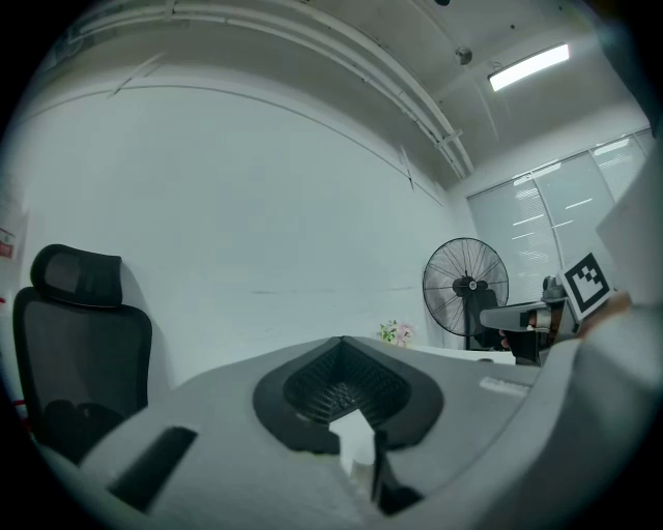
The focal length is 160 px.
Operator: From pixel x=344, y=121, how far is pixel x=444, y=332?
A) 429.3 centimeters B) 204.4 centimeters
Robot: B)
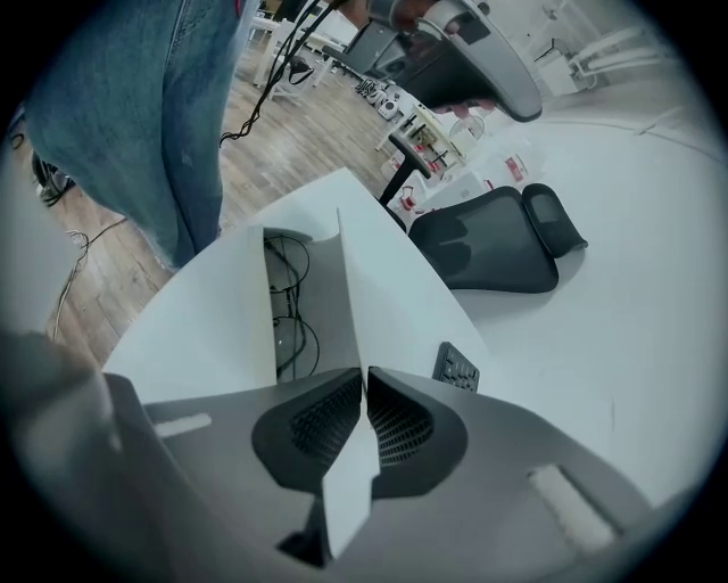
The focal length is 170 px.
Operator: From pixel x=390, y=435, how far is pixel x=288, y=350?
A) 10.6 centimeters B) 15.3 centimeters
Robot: A)
